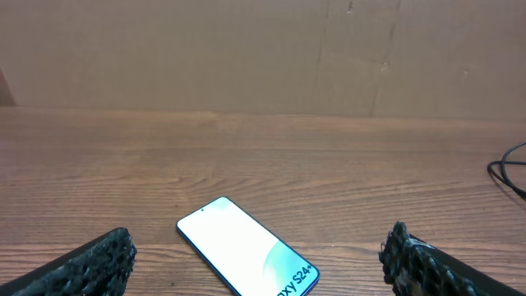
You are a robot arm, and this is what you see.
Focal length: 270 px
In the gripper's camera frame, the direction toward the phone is down.
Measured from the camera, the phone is 26.7 cm away.
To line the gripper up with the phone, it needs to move 0.6 cm to the left.
